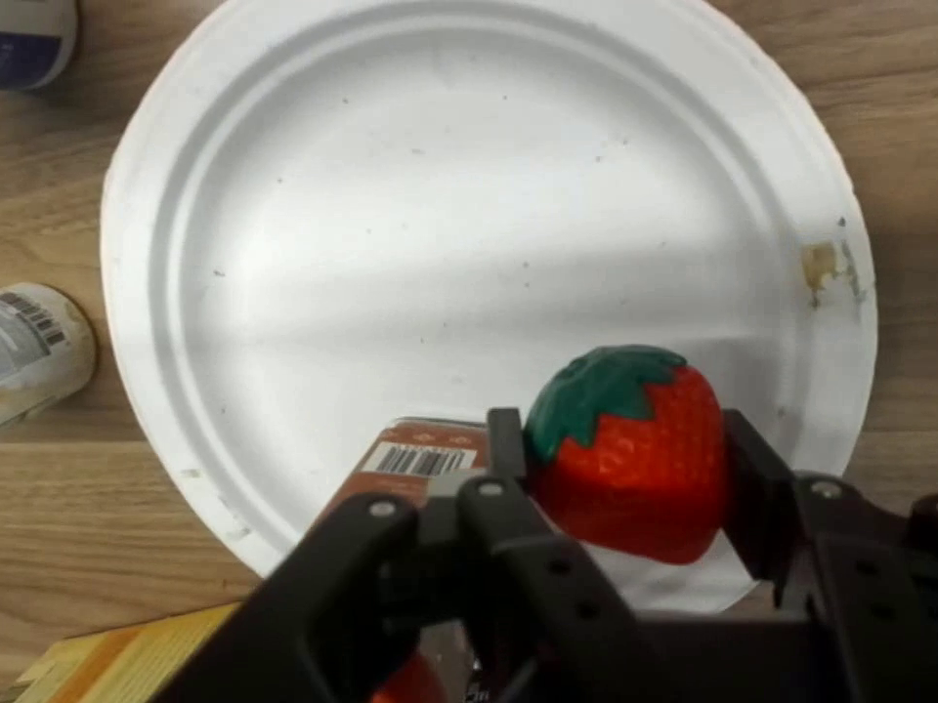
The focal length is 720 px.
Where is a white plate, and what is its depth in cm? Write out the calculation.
Pixel: (446, 191)
Opposite edges: (108, 310), (849, 182)
Span in pixels = √((849 - 108)² + (310 - 182)²) = 752 px
True span ≈ 20.8 cm
Distance from the camera = focal length · true span / span in pixels = 720 · 20.8 / 752 = 19.9 cm
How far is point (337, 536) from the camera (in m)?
0.110
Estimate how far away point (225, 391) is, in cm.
23.7
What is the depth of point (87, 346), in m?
0.245
